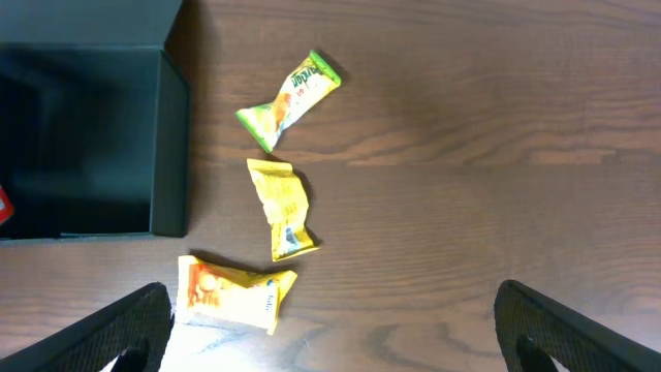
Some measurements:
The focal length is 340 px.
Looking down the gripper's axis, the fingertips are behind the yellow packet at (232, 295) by 18.3 centimetres.
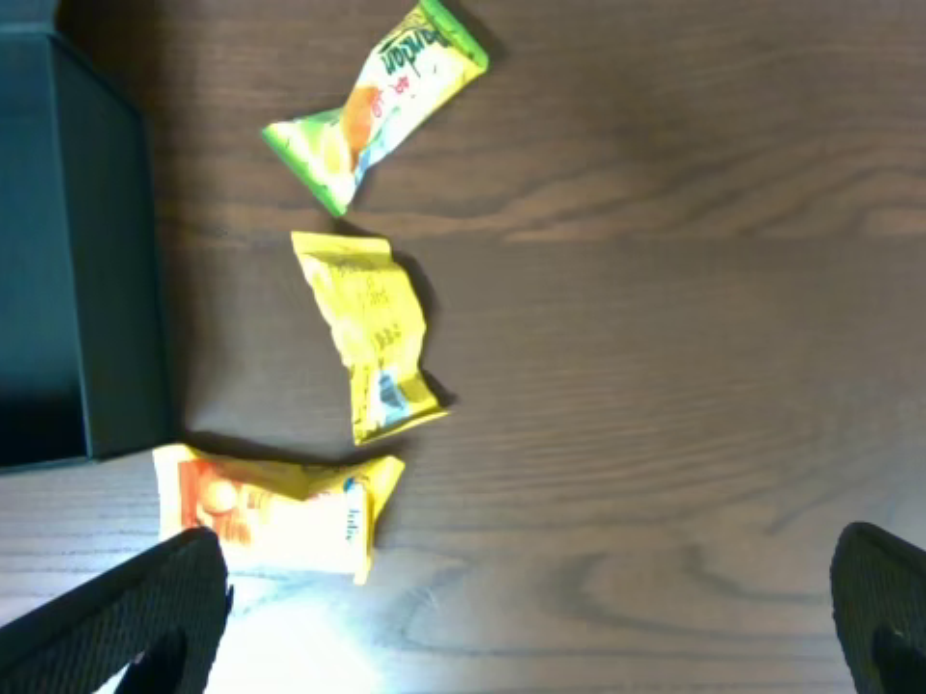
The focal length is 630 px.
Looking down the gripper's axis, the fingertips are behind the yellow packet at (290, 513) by 16.6 centimetres.
